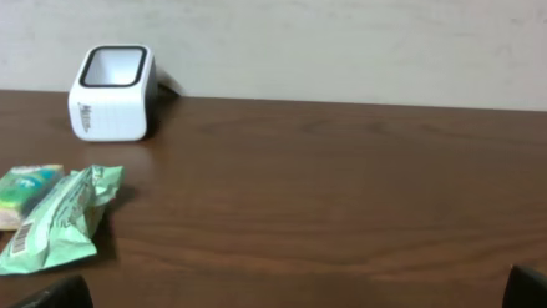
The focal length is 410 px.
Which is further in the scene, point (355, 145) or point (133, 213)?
point (355, 145)

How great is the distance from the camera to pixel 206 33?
1.903ft

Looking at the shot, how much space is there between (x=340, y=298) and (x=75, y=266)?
0.691ft

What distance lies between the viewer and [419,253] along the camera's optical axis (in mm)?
334

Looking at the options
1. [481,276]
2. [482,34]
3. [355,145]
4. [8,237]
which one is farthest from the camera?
[482,34]

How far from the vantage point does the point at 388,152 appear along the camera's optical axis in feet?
1.580

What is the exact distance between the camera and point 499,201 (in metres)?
0.396

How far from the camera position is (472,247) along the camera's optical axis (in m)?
0.339

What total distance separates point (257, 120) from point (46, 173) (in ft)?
0.870

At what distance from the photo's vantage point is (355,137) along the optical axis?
51.3 centimetres

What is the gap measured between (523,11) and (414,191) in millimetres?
321

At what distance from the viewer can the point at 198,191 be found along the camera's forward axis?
414 millimetres

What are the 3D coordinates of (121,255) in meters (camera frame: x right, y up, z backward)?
(-0.125, -0.083, -0.336)

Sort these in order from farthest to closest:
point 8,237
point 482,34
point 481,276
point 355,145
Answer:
point 482,34 → point 355,145 → point 8,237 → point 481,276

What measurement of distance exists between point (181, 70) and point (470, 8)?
0.414m

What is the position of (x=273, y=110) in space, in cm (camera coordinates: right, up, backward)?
(0.1, 6.2, -58.5)

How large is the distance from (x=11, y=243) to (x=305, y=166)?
0.280 metres

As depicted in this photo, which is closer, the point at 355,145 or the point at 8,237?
the point at 8,237

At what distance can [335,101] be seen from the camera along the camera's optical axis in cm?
61.4

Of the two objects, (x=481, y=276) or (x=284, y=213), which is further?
(x=284, y=213)

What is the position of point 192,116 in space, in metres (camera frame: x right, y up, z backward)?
(-0.111, 0.051, -0.568)

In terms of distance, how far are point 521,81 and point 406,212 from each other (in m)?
0.345

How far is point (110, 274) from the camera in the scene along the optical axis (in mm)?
317
